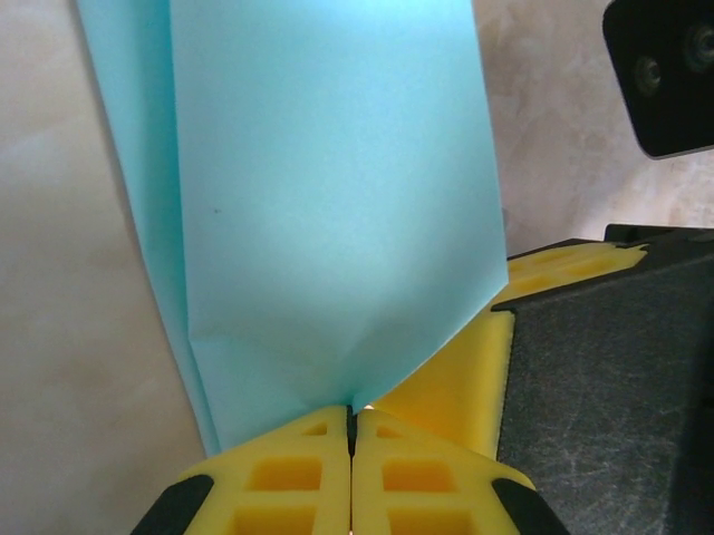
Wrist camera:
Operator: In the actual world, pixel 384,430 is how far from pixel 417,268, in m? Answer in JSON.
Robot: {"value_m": 0.031}
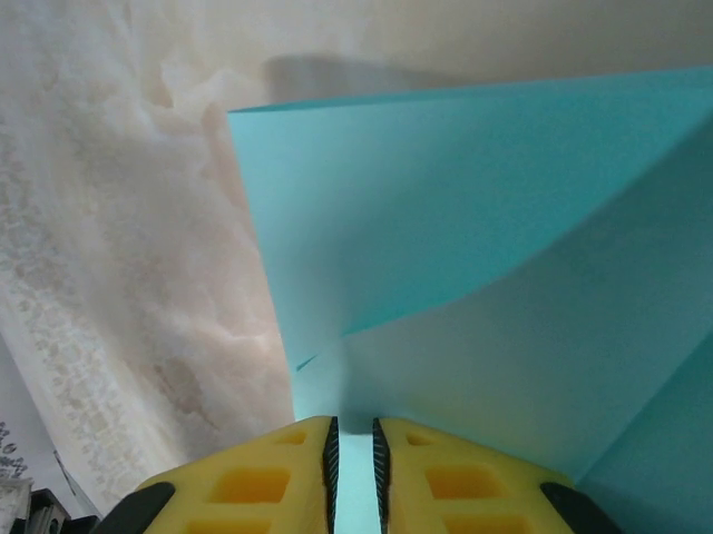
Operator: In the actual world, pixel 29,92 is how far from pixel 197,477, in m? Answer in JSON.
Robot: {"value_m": 0.173}
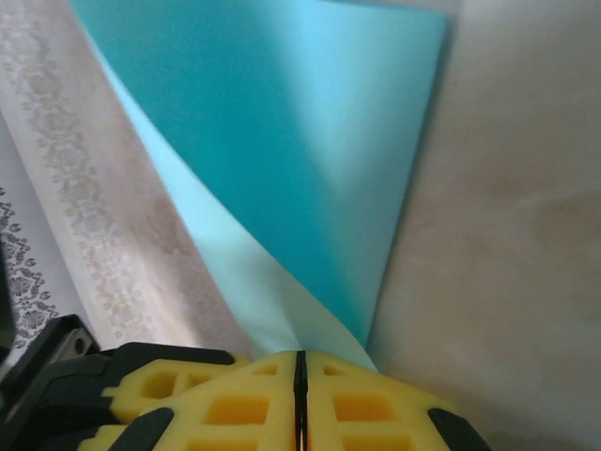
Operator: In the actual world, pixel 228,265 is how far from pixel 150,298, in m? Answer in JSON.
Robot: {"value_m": 0.163}
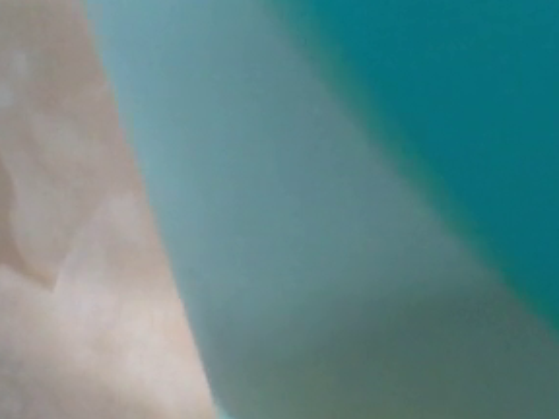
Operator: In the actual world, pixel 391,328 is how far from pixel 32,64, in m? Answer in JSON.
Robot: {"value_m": 0.064}
